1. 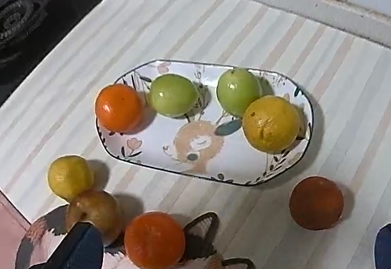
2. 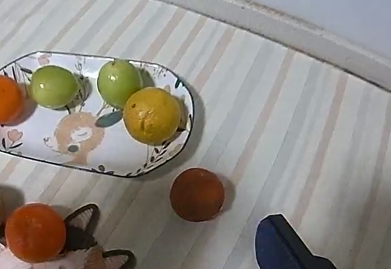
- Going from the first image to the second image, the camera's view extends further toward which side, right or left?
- right
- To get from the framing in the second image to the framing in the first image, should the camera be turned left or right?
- left
